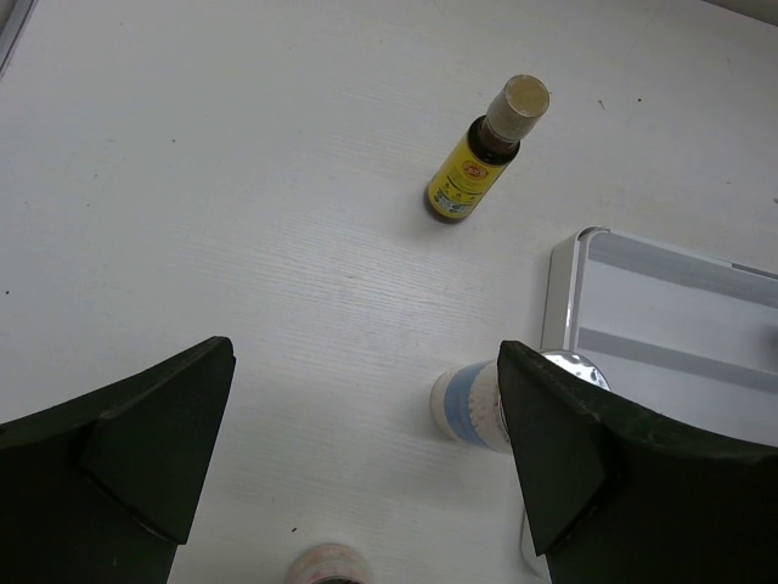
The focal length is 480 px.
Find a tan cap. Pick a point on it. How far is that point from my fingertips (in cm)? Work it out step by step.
Where the fingertips would meet: at (362, 350), depth ≈ 14.9 cm
Tan cap: at (514, 112), depth ≈ 26.8 cm
Forward = object depth − fingertip depth = 26.8 − 14.9 = 11.9 cm
Right of the fingertips ≈ 8.2 cm
Down from the fingertips ≈ -12.1 cm
Distance = √(forward² + right² + down²) = √(11.9² + 8.2² + (-12.1)²) = 18.8 cm
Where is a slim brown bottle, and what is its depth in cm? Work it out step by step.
Pixel: (490, 145)
Edge pixels: (465, 132), (507, 163)
Size in pixels = √((507 − 465)² + (163 − 132)²) = 52 px
Real size ≈ 3.4 cm
Distance from the camera = focal length × real size ÷ size in pixels = 480 × 3.4 ÷ 52 = 31.4 cm
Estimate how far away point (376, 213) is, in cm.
40.1
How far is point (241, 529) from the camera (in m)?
0.334
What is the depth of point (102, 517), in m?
0.083
